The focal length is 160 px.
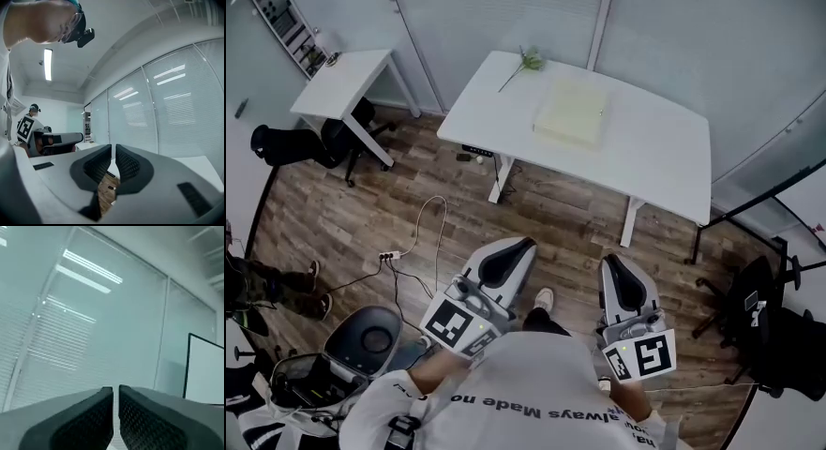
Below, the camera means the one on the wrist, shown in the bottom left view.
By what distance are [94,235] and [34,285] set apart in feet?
2.29

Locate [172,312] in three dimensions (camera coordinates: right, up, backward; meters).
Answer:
(0.622, 0.246, -1.636)

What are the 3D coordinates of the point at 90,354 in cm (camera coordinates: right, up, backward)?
(-15.4, -11.8, -117.3)

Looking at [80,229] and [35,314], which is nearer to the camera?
[35,314]

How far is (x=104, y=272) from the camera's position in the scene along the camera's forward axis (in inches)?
49.68

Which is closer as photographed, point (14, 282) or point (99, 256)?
point (14, 282)

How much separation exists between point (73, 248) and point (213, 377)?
1684 mm

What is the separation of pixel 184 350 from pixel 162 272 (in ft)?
2.81

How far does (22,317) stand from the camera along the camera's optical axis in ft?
3.10

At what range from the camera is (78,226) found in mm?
1138

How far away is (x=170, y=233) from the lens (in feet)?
5.69

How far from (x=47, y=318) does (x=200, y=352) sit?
127.6cm

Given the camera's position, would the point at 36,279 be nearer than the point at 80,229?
Yes

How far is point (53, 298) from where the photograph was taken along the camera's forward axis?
105.1 centimetres

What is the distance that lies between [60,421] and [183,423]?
57 mm

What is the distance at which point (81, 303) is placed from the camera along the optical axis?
115.3 centimetres

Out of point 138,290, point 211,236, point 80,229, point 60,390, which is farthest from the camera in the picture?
point 211,236

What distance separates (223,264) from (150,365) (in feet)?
6.84

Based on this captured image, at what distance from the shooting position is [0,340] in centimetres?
87.6

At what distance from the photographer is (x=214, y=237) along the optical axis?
75.94 inches

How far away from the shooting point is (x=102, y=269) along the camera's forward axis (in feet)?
4.10

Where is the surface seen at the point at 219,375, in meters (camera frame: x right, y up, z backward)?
(1.048, -0.399, -1.497)

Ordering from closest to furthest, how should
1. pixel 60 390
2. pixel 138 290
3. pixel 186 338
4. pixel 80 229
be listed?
pixel 60 390 < pixel 80 229 < pixel 138 290 < pixel 186 338
